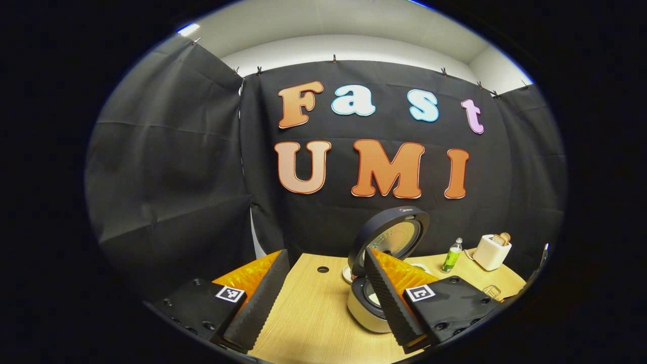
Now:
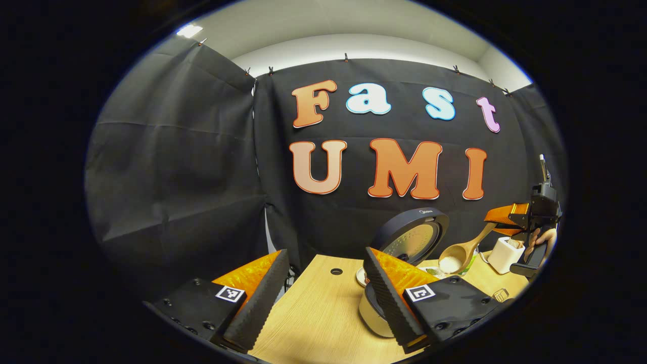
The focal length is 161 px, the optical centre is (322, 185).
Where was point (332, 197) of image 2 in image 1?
[316, 197]
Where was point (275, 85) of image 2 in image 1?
[262, 85]
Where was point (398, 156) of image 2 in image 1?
[381, 156]
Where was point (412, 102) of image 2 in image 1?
[396, 104]
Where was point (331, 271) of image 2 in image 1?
[318, 269]
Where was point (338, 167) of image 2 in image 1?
[322, 167]
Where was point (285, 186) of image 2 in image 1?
[270, 186]
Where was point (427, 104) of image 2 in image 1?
[412, 106]
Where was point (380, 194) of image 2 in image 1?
[363, 193]
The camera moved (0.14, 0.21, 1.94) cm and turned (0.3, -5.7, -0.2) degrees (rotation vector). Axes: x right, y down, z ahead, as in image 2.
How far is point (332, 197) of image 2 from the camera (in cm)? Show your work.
Match in image 1: (316, 197)
Lens distortion: small
Corrected for the turn = (316, 197) rotated by (-0.3, 5.7, 0.2) degrees = (332, 198)
Disparity in y = 198 - 197 = 1 px, too small to triangulate
Depth ≈ 86.5 cm
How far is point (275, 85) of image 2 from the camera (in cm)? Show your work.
Match in image 1: (262, 85)
Lens distortion: too large to triangulate
Depth ≈ 92.5 cm
